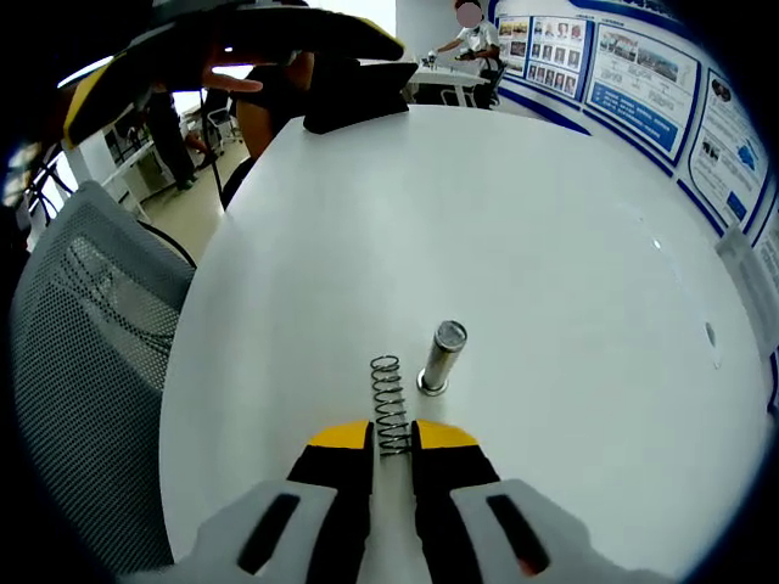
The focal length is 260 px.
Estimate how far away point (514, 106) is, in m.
2.54
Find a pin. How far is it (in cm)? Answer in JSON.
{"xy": [442, 357], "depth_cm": 8.9}
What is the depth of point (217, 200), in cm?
177.5
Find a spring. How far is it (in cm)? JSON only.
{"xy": [387, 400], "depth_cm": 12.7}
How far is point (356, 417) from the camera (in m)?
0.12
